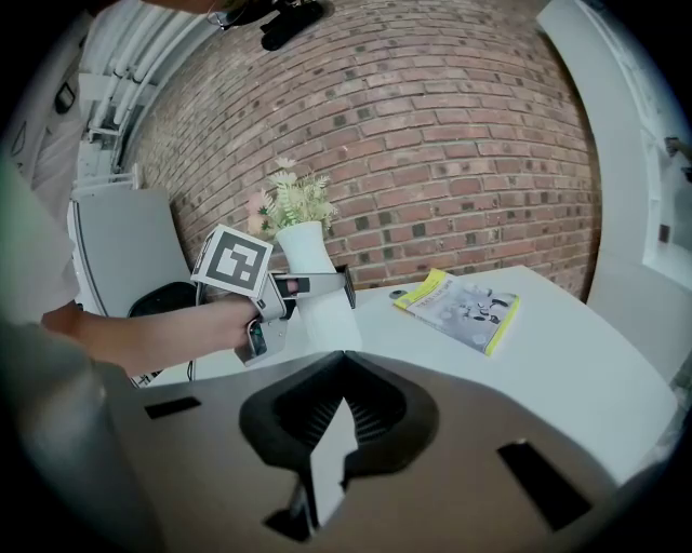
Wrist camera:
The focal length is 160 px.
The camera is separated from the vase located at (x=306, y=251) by 237 mm.
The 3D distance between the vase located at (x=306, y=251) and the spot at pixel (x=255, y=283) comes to 96 mm.
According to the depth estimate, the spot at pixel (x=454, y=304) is 343 mm from the camera.
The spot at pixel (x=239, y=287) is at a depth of 149 mm.
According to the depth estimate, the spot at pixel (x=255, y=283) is 160 mm from the camera.
